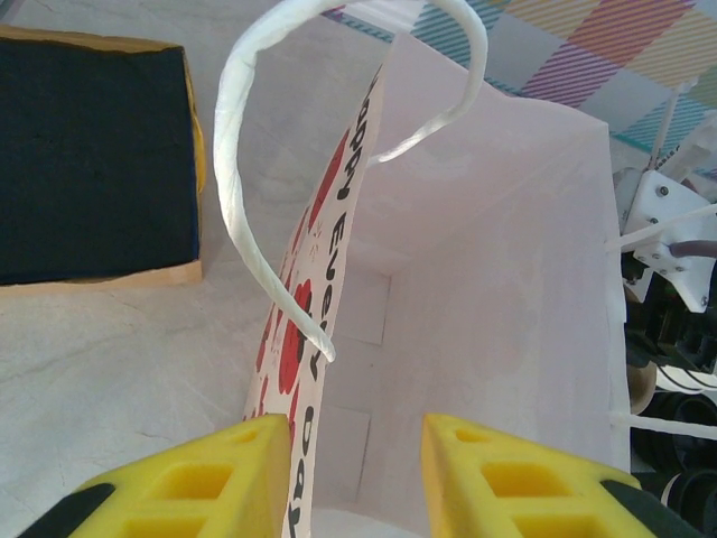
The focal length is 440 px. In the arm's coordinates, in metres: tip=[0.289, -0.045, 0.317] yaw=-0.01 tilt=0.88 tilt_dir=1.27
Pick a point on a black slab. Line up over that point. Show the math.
Black slab: at (91, 157)
Spot straight below the gripper: (234, 442)
Gap right in the picture ≈ -0.135 m
Gap up in the picture ≈ 0.214 m
Picture right, in the arm's axes = (cos(yaw), sin(yaw)) = (cos(-0.01), sin(-0.01)) = (1.000, -0.010)
Picture up, in the arm's axes = (-sin(yaw), cos(yaw)) = (0.010, 1.000)
Move = gap right * picture right + gap up * picture up = -0.135 * (1.000, -0.010) + 0.214 * (0.010, 1.000) = (-0.133, 0.215) m
New position = tip + move = (0.289, -0.045) + (-0.133, 0.215) = (0.156, 0.170) m
Length of the move = sqrt((-0.133)^2 + 0.215^2) = 0.253 m
Lined up before the move (within 0.02 m)? 0.253 >= 0.02, so no
